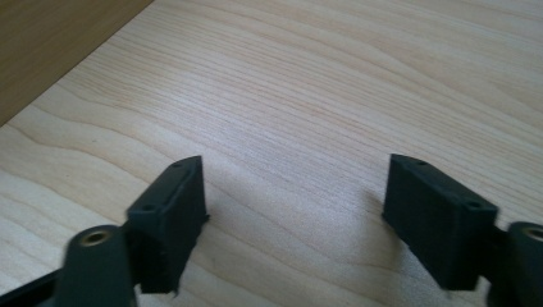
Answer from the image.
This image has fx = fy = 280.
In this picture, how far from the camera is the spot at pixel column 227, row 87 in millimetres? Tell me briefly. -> It's about 136 millimeters away.
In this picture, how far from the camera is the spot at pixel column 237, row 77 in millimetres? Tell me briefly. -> It's about 140 millimeters away.
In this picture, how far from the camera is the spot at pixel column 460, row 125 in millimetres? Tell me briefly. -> It's about 124 millimeters away.
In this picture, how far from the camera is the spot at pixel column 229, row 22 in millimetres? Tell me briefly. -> It's about 163 millimeters away.
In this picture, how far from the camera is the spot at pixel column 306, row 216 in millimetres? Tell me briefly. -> It's about 103 millimeters away.
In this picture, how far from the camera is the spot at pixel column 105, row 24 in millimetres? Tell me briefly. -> It's about 150 millimeters away.
